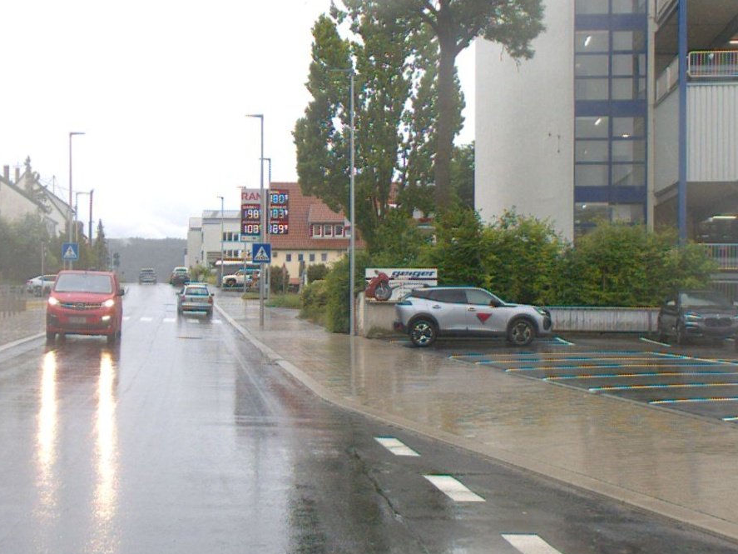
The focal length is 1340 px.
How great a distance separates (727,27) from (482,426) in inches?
1493

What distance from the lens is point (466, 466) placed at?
12.1 m

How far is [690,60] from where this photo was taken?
54.7 metres

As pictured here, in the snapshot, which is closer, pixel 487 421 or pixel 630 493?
pixel 630 493

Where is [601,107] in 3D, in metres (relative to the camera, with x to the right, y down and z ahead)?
(8.49, -5.90, 50.02)

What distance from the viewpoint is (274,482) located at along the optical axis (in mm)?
52444

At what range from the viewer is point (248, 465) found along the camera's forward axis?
52527 mm

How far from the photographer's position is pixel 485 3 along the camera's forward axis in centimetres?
4136

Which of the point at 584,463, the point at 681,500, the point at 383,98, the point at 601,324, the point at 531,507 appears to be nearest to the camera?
the point at 531,507

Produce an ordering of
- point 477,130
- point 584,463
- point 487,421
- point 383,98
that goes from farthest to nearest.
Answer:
point 477,130 > point 383,98 > point 487,421 > point 584,463

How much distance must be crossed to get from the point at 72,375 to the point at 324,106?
70.0 ft

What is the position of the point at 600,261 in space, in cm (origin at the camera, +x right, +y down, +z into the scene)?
(704, -47, 4158)

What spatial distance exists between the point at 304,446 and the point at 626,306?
16.4 metres

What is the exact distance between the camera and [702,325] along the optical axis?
118ft

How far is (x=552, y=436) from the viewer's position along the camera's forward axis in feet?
48.1

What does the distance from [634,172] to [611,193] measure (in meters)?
5.11

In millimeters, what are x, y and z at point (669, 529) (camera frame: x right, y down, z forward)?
(2005, 1605, 9107)

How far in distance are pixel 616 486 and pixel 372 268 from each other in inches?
1196

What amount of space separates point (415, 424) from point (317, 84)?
39.2m

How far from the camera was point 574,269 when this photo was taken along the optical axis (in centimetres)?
4158

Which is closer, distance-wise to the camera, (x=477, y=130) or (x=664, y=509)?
(x=664, y=509)

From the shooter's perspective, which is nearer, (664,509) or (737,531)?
(737,531)

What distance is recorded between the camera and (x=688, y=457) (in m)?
12.7
